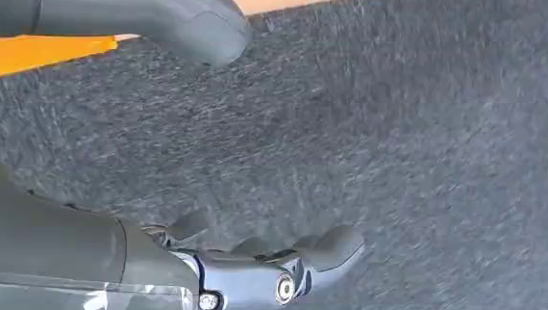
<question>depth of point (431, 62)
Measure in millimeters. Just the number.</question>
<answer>1014</answer>
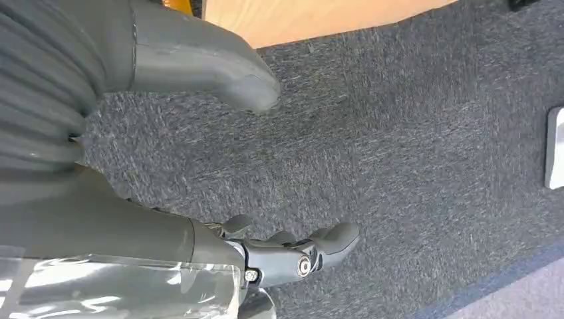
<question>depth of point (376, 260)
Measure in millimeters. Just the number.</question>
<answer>1054</answer>
